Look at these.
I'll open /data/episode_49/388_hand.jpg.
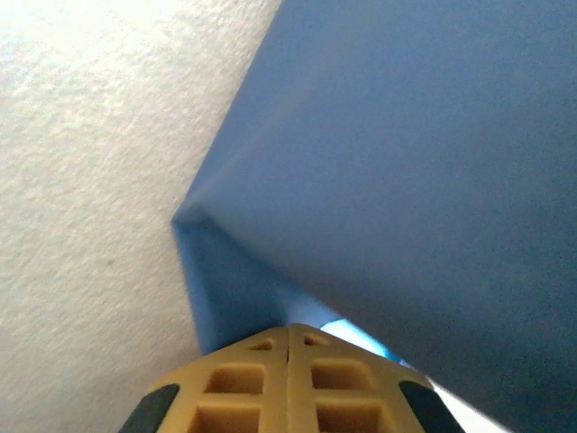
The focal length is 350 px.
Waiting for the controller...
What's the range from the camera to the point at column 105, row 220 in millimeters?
62 mm

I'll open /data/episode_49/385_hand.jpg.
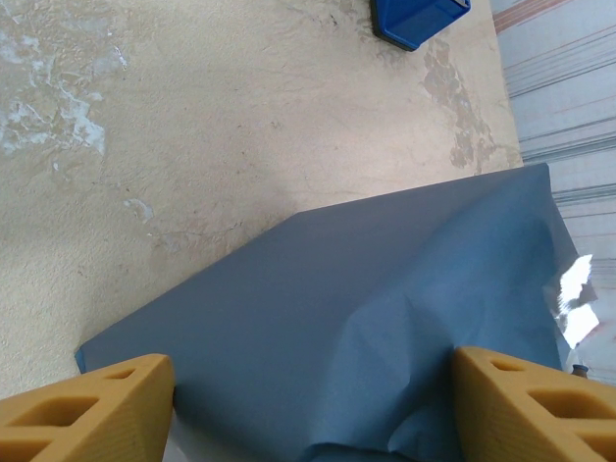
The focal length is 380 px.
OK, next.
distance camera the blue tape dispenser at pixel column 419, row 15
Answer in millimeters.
319 mm

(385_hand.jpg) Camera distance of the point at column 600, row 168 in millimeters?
568 mm

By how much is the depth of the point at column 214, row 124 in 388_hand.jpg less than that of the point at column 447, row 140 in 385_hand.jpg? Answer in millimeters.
343 mm

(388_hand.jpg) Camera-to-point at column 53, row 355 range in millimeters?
62 mm

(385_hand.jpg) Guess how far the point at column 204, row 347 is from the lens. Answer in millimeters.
104 mm

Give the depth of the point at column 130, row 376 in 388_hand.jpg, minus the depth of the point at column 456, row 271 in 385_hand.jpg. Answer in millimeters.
-34 mm

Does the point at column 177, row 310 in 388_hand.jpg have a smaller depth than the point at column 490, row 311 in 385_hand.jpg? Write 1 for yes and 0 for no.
1

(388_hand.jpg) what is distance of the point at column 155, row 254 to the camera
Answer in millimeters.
69 mm

